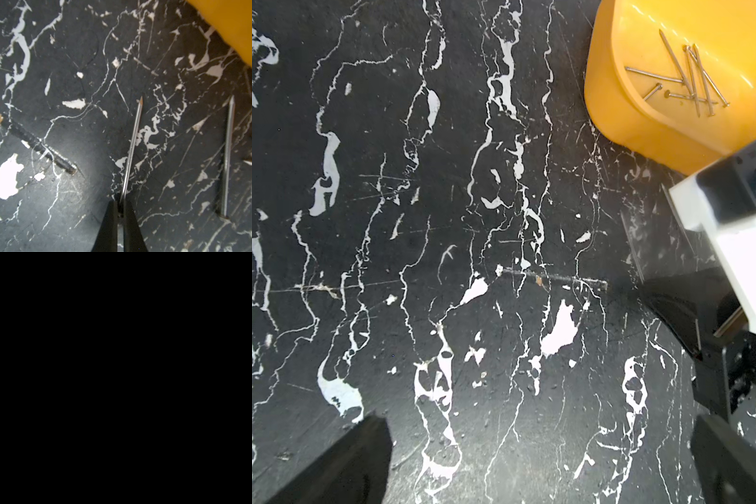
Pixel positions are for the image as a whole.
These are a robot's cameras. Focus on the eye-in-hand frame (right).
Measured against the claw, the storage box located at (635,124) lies right.
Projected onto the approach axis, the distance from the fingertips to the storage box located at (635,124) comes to 19.7cm.
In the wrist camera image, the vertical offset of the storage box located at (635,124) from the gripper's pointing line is 5.8cm up.
